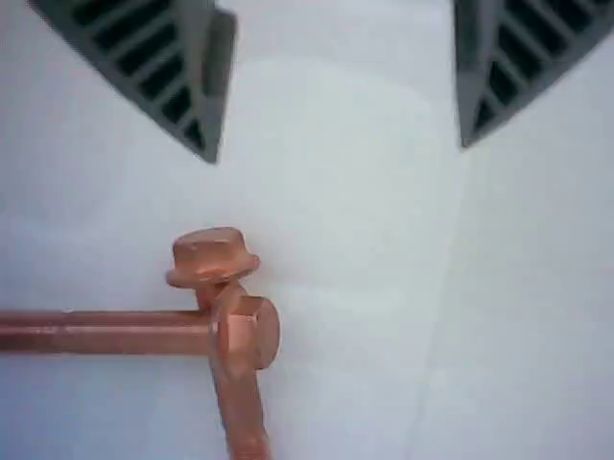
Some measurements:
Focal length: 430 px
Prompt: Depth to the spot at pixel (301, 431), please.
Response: 20.1 centimeters

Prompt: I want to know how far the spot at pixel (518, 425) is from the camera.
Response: 19.3 centimeters

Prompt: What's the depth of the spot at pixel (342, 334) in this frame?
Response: 21.1 centimeters

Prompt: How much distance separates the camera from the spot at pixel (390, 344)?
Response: 20.8 centimeters

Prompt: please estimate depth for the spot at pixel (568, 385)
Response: 19.5 centimeters

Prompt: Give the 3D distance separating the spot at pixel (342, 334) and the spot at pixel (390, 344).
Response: 2.4 centimeters

